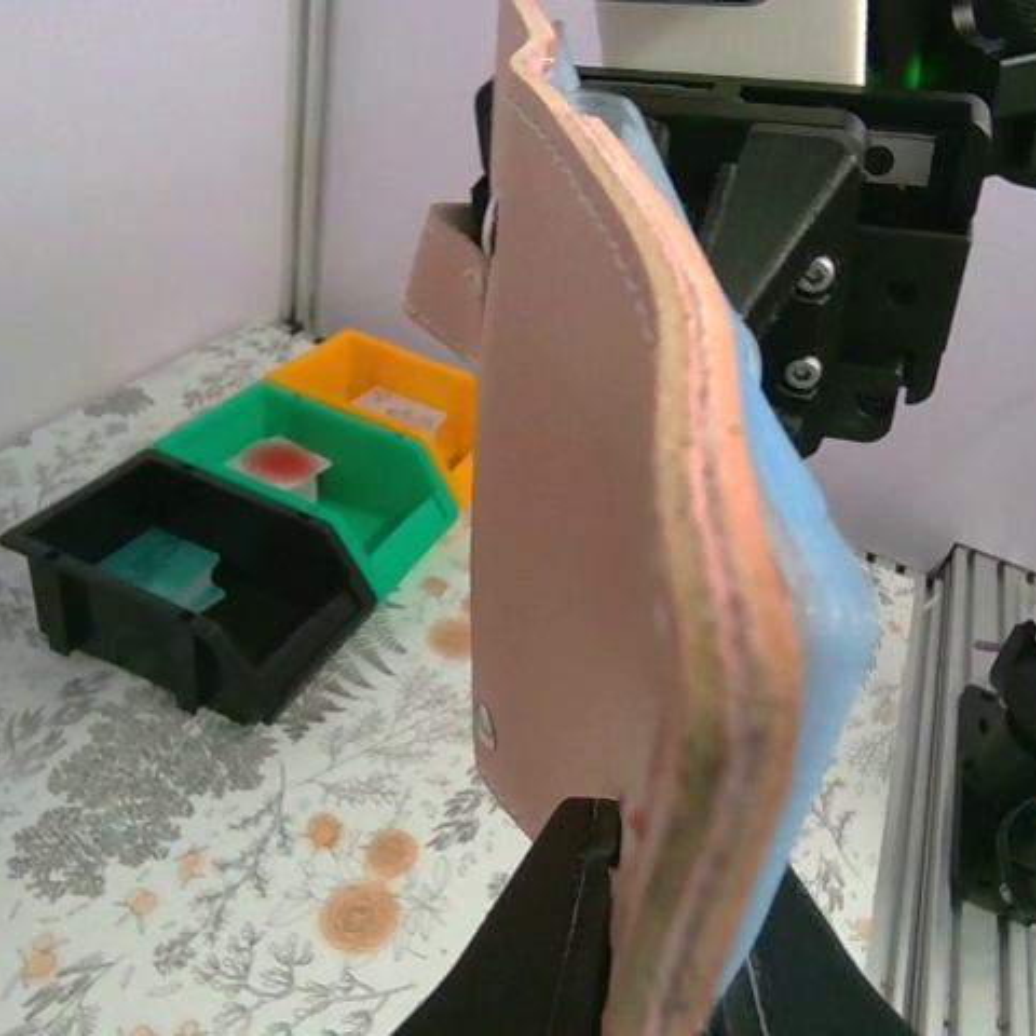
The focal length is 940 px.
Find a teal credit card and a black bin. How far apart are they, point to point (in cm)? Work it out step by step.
Teal credit card: pixel (162, 562), depth: about 61.7 cm
Black bin: pixel (227, 642), depth: about 51.6 cm
Offset in the image plane: about 9.7 cm
Depth offset = 61.7 - 51.6 = 10.1 cm
Distance = sqrt(offset in the image plane^2 + depth offset^2) = sqrt(9.7^2 + 10.1^2) = 14.0 cm
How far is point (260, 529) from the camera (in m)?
0.610
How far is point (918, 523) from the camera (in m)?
0.922
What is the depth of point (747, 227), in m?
0.153
